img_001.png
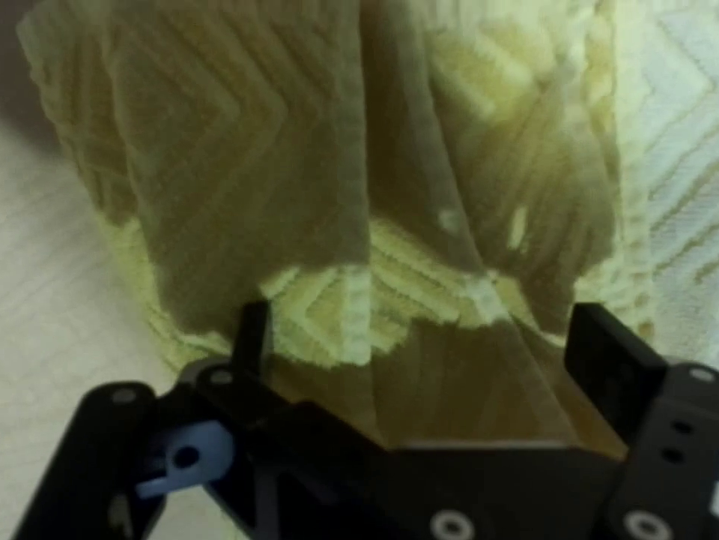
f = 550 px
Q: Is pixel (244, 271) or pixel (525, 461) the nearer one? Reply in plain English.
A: Looks like pixel (525, 461).
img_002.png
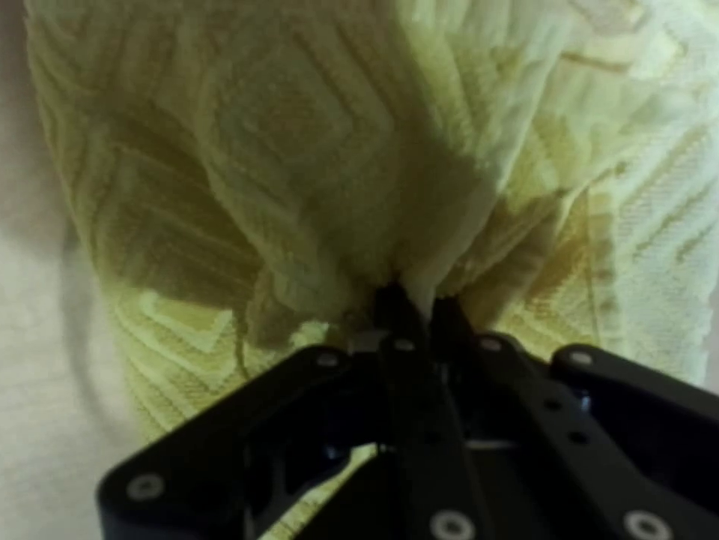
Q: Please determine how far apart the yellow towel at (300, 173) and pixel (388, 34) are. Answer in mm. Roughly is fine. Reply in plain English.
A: Best guess: 44 millimetres.
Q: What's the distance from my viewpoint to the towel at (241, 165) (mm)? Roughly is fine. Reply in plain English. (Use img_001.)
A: Looks like 141 millimetres.
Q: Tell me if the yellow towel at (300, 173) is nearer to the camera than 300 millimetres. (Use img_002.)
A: yes
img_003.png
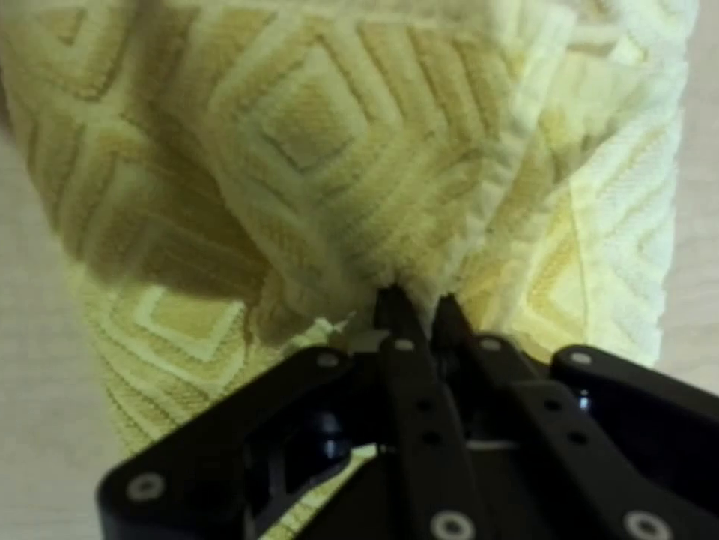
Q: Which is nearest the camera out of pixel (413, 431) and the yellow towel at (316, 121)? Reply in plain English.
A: Pixel (413, 431) is closer to the camera.
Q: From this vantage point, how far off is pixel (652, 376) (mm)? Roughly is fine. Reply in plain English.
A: Estimated at 118 millimetres.
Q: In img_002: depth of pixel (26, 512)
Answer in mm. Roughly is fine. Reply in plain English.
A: I'd estimate 211 millimetres.
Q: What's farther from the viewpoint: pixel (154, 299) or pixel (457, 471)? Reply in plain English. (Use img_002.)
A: I'd go with pixel (154, 299).
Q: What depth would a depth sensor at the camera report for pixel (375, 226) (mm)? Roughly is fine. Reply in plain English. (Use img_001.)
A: I'd estimate 152 millimetres.
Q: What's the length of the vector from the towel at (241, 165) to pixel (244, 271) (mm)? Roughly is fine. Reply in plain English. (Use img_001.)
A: That's roughly 29 millimetres.
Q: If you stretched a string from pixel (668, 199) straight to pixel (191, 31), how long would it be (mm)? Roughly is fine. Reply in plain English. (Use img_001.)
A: About 141 millimetres, straight-line.
